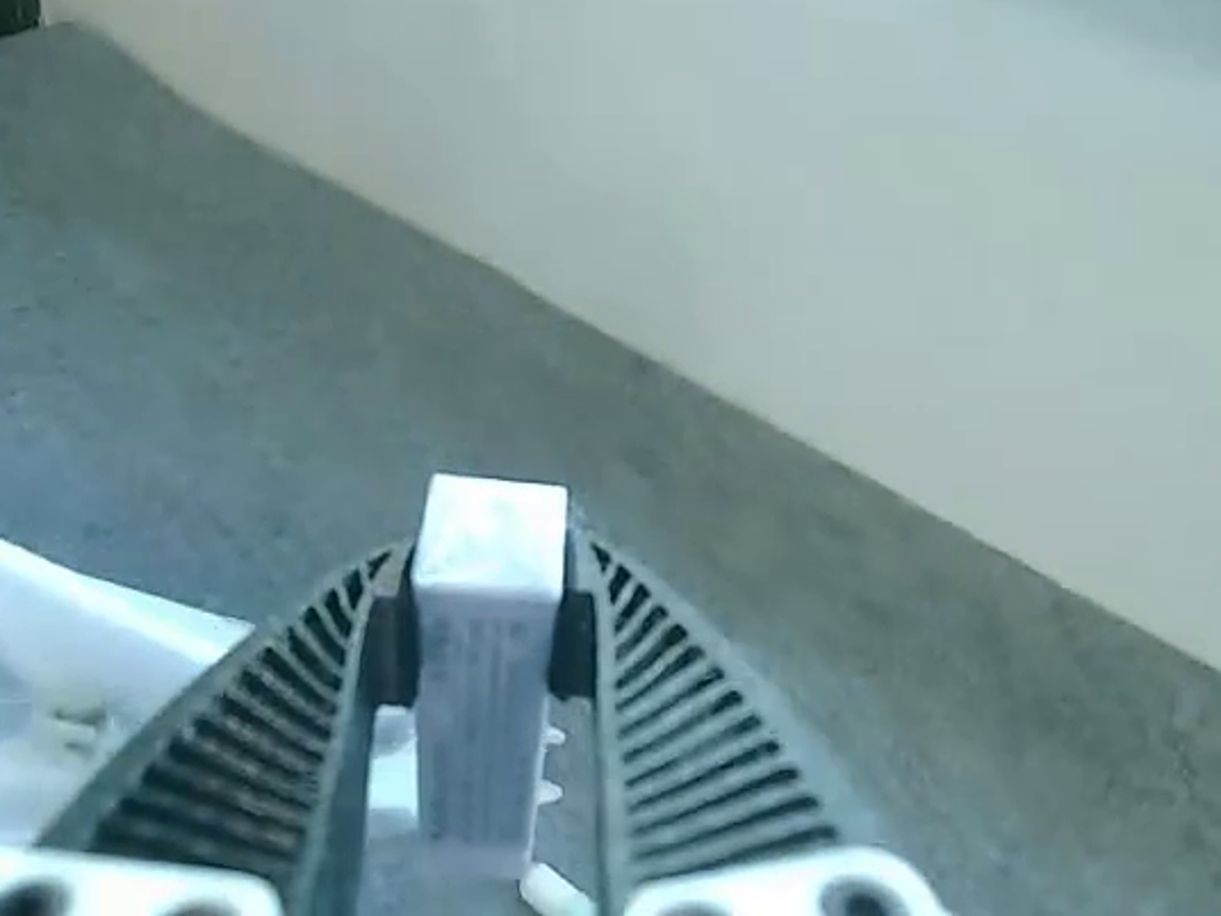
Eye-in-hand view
Would you mind estimating how wide the upright white block is, in centimetres? Digits only.
Answer: 1.6
Distance of the upright white block from the lens, in centimetres? Digits only.
Answer: 12.3
